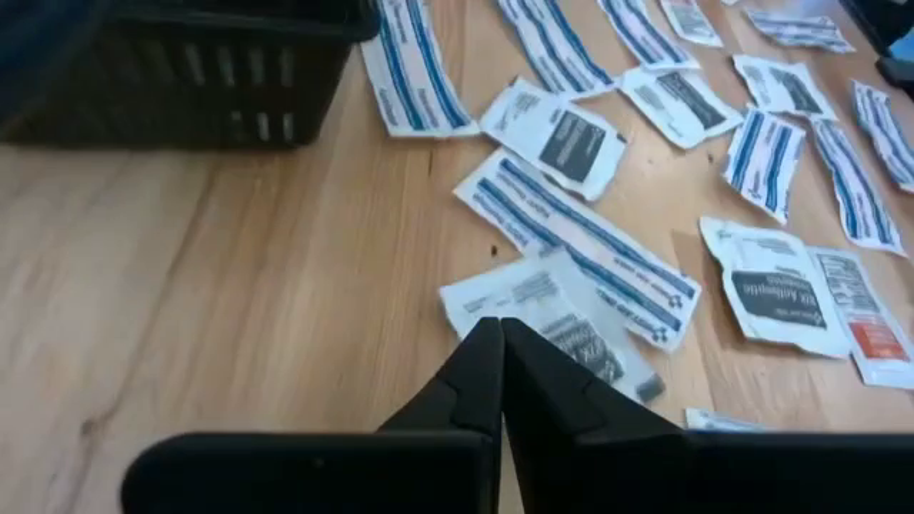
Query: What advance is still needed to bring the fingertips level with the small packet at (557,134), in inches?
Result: Depth-wise, along the approach, the small packet at (557,134) lies in front of the fingers by 4.0in.
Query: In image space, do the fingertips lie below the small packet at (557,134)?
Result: Yes.
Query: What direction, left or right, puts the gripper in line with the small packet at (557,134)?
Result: To line up with the small packet at (557,134), the gripper must shift right.
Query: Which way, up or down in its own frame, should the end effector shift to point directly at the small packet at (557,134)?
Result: To aim directly at the small packet at (557,134), the end effector must shift, in its own frame, up.
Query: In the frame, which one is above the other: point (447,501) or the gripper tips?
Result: The gripper tips appear above point (447,501) in the frame.
